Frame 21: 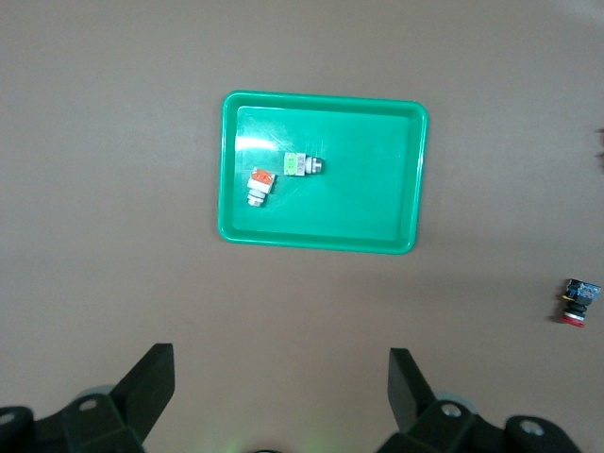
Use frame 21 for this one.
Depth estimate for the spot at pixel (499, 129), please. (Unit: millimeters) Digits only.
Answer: 616
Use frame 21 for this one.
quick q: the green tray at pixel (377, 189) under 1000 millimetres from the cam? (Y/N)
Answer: Y.
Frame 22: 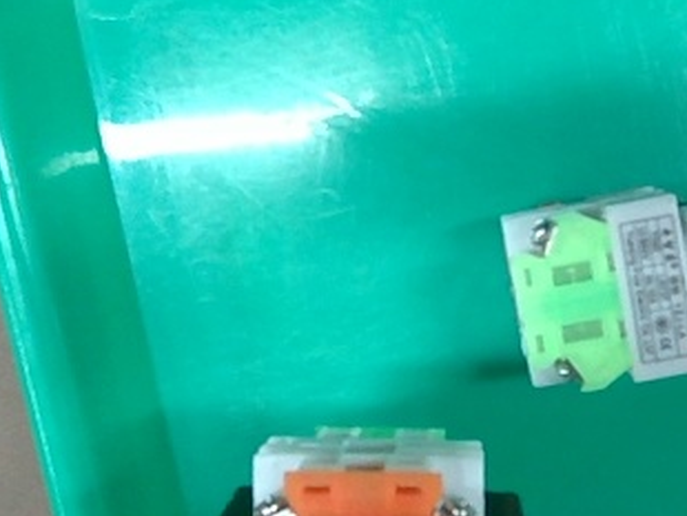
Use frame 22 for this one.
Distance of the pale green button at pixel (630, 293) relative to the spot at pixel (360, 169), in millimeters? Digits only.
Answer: 68
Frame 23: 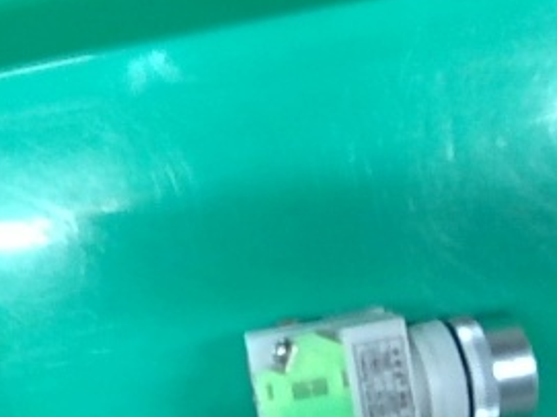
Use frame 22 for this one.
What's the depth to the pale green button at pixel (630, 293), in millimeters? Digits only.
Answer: 167
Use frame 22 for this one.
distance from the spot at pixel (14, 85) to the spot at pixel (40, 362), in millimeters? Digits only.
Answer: 59
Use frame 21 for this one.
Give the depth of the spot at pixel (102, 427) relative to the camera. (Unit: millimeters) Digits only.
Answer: 92
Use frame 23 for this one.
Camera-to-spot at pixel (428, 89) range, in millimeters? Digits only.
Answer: 209
